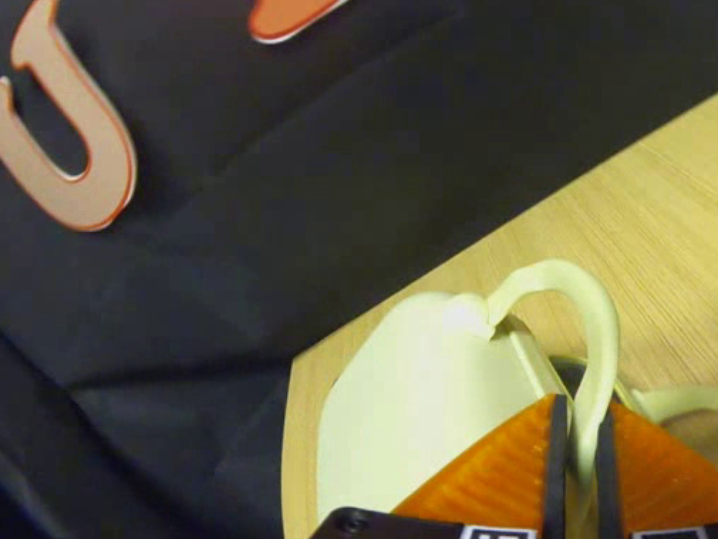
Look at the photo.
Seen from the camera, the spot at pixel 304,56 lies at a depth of 44 cm.
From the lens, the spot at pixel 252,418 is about 83 cm away.
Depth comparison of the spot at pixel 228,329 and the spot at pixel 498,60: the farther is the spot at pixel 228,329.
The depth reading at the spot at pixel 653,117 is 46 cm.
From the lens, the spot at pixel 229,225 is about 58 cm away.
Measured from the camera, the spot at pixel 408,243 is 60 cm away.
